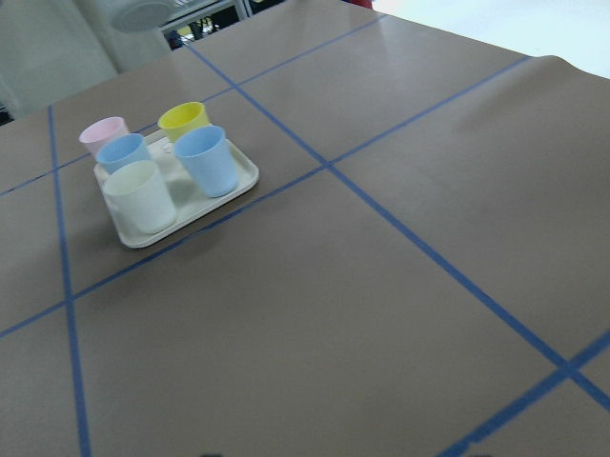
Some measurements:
1. Which is farther out, the surface at (x=124, y=352) or the surface at (x=383, y=71)?
[a] the surface at (x=383, y=71)
[b] the surface at (x=124, y=352)
[a]
2. Camera-wise, the surface at (x=535, y=429) or the surface at (x=282, y=323), which is closer?
[a] the surface at (x=282, y=323)
[b] the surface at (x=535, y=429)
[b]
3. What distance separates the surface at (x=535, y=231) from the camera?
[a] 41.5 inches
[b] 198.1 inches
[c] 90.7 inches
[d] 19.0 inches
[d]
4. How far into the scene is the surface at (x=499, y=384), counting from the camera?
[a] 7.1 inches
[b] 61.1 inches
[c] 29.8 inches
[d] 14.5 inches
[d]
5. Tell me the distance from the viewpoint to the surface at (x=549, y=168).
[a] 21.8 inches
[b] 42.1 inches
[c] 81.1 inches
[a]
